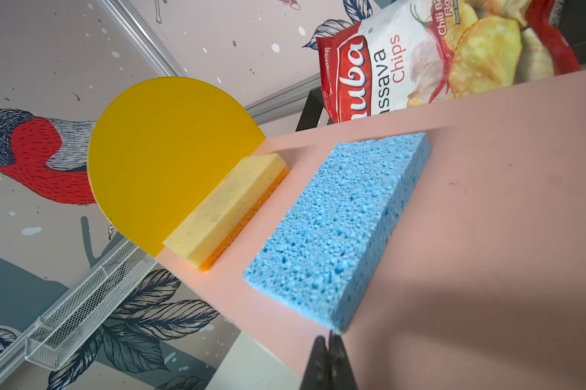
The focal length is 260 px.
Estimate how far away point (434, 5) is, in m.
0.229
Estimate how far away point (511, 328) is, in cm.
8.6
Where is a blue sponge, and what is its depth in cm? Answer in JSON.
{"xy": [339, 229], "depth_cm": 14.0}
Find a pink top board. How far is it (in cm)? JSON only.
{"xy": [539, 213], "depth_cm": 10.6}
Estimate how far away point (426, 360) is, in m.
0.092
